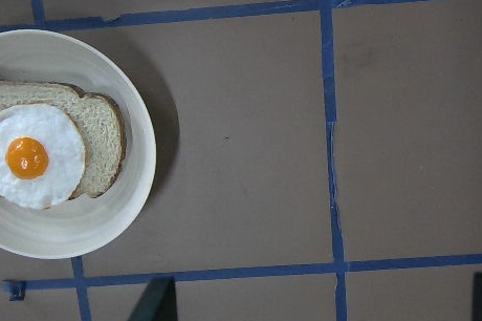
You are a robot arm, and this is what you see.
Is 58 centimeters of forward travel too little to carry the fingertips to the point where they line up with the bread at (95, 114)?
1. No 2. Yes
1

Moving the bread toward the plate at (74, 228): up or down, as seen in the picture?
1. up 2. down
2

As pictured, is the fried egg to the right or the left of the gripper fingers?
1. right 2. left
2

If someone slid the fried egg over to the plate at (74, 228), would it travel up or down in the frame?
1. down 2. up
1

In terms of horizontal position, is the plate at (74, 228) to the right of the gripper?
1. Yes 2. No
2

